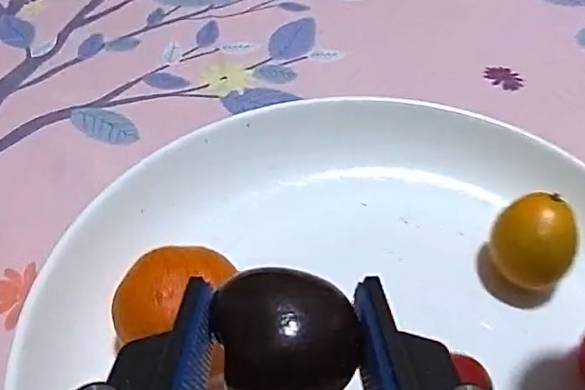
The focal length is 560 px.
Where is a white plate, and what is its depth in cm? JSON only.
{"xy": [380, 141], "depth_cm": 25.3}
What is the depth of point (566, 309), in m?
0.20
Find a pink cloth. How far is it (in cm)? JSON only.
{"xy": [108, 68], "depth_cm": 33.6}
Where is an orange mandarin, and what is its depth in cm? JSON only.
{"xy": [166, 290], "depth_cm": 16.3}
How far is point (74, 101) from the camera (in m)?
0.31
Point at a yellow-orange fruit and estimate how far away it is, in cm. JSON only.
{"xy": [532, 240], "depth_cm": 19.6}
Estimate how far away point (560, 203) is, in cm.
19.9
